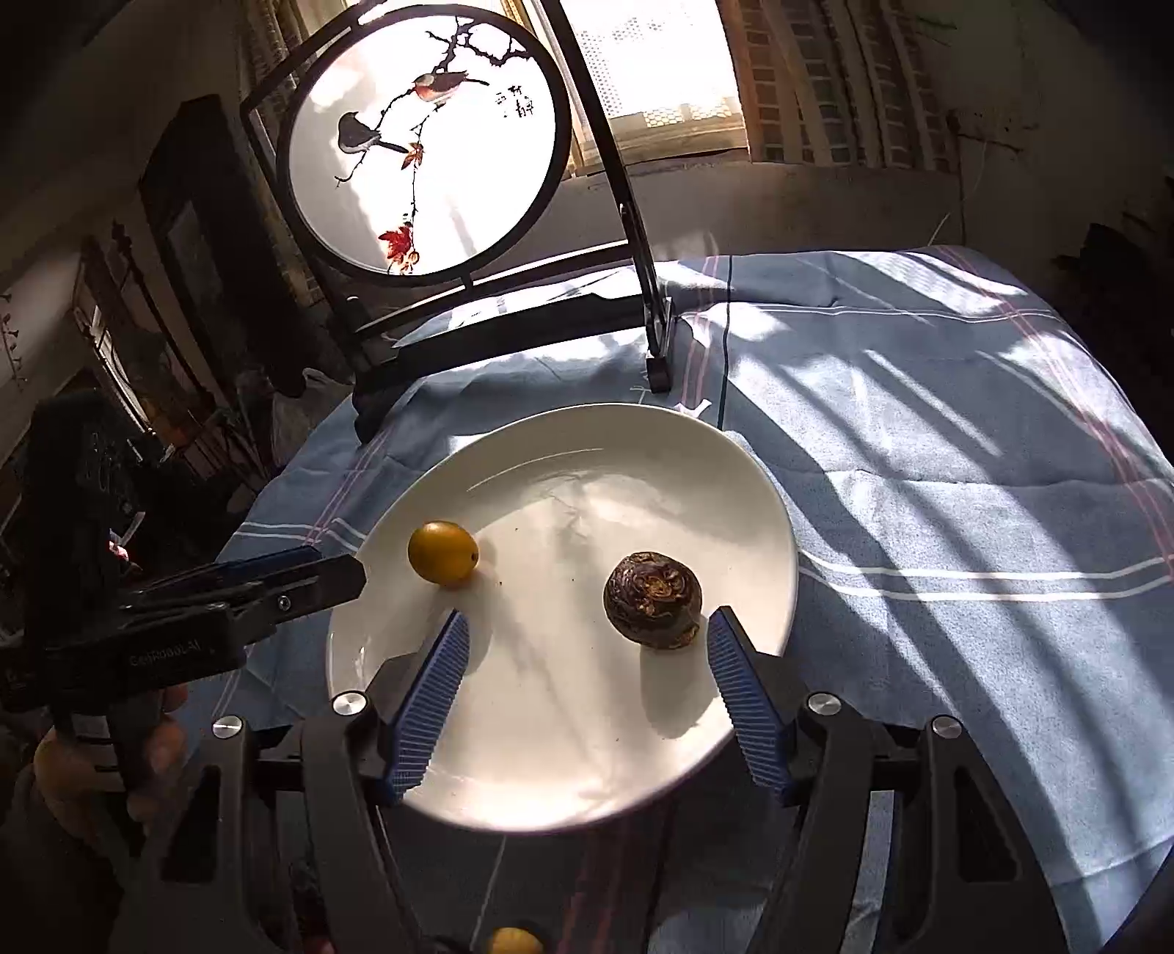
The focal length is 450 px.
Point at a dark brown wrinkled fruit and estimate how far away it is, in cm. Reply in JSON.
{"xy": [650, 594], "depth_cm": 18.8}
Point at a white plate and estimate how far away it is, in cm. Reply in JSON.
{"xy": [572, 723], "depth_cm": 18.3}
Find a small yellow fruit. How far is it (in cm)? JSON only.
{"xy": [442, 551], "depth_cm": 24.8}
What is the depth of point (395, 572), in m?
0.28
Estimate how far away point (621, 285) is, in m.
0.53
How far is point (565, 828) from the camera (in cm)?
12.7
